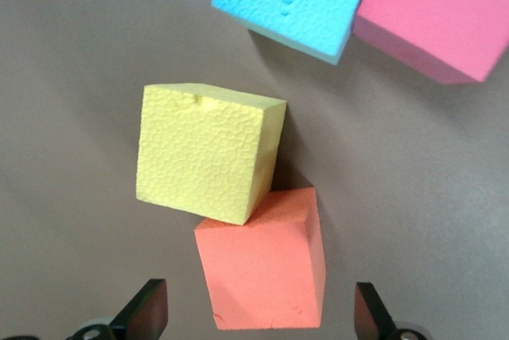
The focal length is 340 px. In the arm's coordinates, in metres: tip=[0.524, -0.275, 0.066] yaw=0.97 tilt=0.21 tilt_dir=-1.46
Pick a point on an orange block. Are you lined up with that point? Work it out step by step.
Orange block: at (261, 262)
Going straight down, the gripper lands at: (267, 284)
Error right in the picture ≈ -0.003 m
Error up in the picture ≈ 0.013 m
Picture right, in the arm's axes = (cos(yaw), sin(yaw)) = (cos(0.97), sin(0.97)) = (0.565, 0.825)
Picture up, in the arm's axes = (-sin(yaw), cos(yaw)) = (-0.825, 0.565)
Move = error right * picture right + error up * picture up = -0.003 * (0.565, 0.825) + 0.013 * (-0.825, 0.565) = (-0.012, 0.005) m
Target = tip + move = (0.524, -0.275) + (-0.012, 0.005) = (0.512, -0.270) m
Length of the move = sqrt((-0.012)^2 + 0.005^2) = 0.013 m
Lined up (within 0.02 m)? 0.013 < 0.02, so yes
